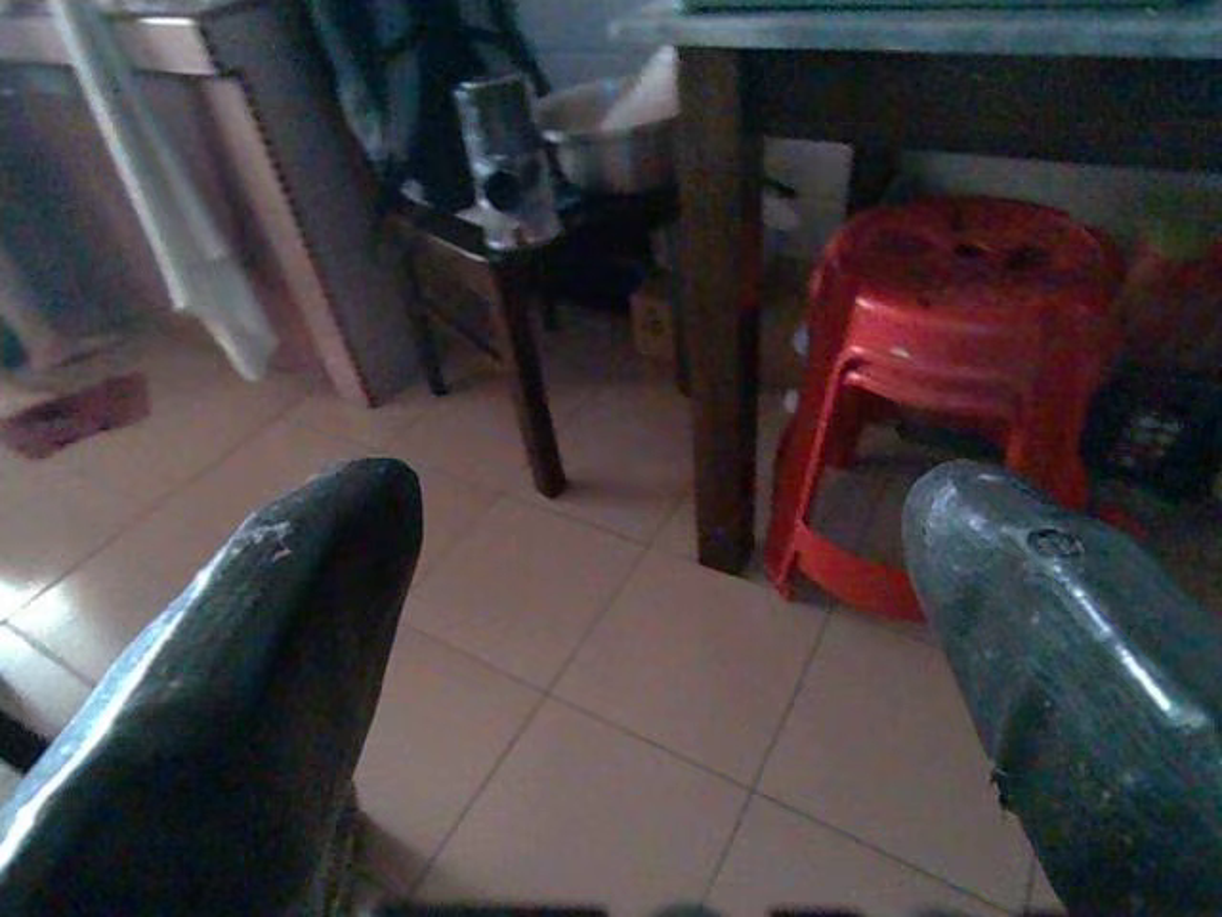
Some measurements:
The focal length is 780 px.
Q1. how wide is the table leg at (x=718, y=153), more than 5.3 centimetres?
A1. Yes.

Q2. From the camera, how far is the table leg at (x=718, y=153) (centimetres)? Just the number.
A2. 68.5

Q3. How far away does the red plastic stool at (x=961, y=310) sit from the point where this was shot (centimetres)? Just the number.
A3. 70.9

